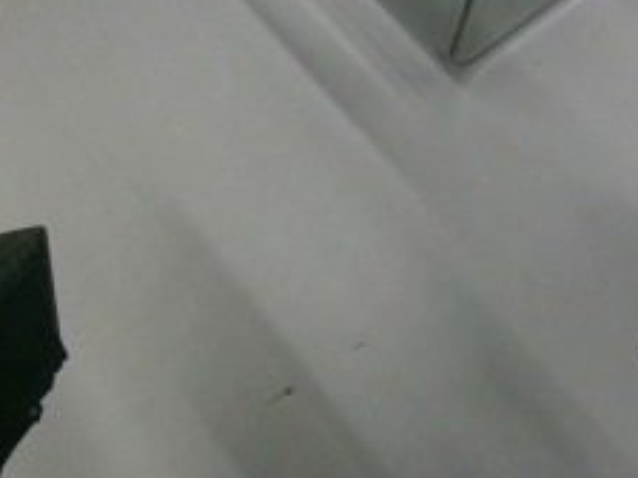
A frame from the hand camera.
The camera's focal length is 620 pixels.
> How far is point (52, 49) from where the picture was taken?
15.0 cm.
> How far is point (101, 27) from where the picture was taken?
15.1 cm.
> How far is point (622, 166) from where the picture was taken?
13.7 cm.
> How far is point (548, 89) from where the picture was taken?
14.2 cm.
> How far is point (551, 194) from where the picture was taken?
13.6 cm.
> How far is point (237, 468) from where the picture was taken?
12.6 cm.
